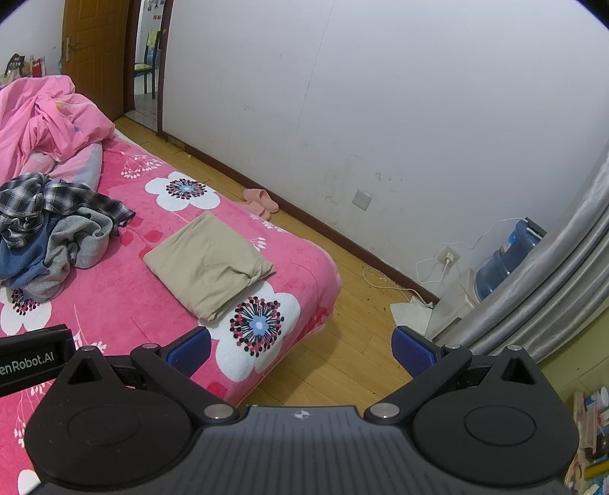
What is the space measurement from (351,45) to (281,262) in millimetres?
963

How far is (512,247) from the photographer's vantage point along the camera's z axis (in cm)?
82.7

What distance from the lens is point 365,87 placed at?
1008 millimetres

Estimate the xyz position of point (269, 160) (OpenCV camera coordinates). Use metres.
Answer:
(-0.181, -0.550, 1.521)

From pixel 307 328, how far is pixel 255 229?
30.1 cm

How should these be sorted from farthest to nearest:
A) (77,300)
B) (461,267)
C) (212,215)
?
(461,267) > (212,215) > (77,300)

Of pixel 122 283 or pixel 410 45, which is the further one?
pixel 410 45

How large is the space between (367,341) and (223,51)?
169.9cm

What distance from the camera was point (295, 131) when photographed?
4.344 ft

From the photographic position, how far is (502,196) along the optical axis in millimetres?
915

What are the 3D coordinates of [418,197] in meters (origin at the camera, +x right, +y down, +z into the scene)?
(0.517, -0.267, 1.160)

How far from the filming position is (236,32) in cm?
113.2

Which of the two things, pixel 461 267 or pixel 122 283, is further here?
pixel 461 267

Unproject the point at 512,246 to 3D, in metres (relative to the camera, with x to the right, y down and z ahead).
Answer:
(0.777, -0.044, 0.829)

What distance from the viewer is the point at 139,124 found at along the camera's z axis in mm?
2113

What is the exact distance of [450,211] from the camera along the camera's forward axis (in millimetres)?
1096

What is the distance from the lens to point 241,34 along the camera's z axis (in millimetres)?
1129

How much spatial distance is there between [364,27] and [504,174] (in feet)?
2.690

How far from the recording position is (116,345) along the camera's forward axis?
0.462 metres

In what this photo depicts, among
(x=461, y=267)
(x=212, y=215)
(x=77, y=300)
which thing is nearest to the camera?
(x=77, y=300)

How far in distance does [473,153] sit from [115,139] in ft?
4.910

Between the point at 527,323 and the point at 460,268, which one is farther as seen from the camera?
the point at 460,268

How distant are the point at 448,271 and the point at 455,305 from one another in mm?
215
